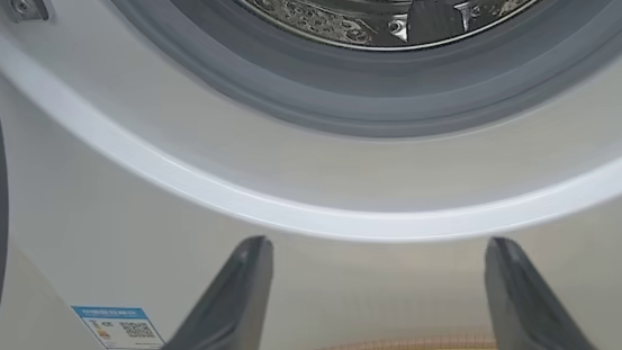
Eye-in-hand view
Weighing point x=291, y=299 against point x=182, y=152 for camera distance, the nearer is point x=182, y=152.
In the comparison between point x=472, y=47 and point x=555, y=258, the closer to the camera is point x=472, y=47.
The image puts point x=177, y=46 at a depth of 30.9 cm.
